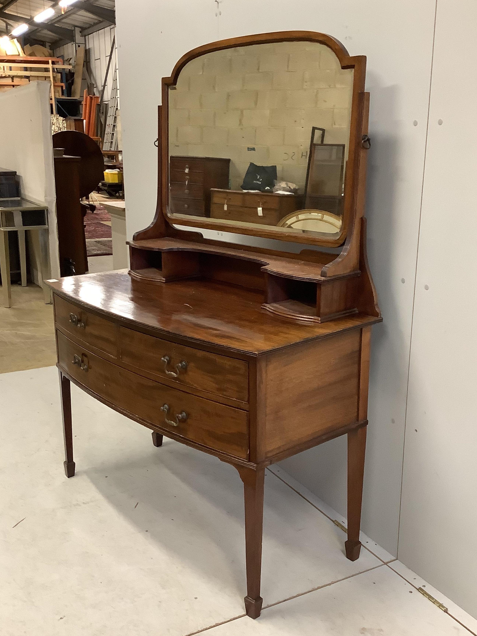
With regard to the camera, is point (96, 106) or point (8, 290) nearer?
point (8, 290)

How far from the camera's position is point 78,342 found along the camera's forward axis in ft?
7.30

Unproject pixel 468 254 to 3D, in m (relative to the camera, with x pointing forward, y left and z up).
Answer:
(1.66, -0.60, 0.17)

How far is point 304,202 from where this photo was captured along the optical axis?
1982 mm

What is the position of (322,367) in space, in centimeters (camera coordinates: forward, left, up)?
(179, -24, -14)

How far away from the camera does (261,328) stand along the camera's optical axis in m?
1.76

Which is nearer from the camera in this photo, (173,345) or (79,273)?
(173,345)

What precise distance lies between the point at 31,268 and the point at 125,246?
1.76 metres

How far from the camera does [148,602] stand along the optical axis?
1.89m

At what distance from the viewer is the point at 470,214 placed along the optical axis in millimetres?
1638

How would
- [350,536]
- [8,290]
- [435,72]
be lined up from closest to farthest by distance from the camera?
1. [435,72]
2. [350,536]
3. [8,290]

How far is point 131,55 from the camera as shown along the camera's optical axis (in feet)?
10.3

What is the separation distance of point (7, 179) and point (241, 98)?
4.27 metres

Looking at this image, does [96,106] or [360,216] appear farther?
[96,106]

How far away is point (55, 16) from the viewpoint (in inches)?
626

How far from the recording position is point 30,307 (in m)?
5.25

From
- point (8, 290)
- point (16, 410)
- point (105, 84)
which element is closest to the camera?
point (16, 410)

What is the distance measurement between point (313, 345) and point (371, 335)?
35cm

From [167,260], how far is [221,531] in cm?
98

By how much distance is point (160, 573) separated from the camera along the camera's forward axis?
6.62ft

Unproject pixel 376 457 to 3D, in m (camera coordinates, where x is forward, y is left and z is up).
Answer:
(2.09, -0.45, -0.46)

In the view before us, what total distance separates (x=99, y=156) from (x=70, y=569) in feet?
15.4

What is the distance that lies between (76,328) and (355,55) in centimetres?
127
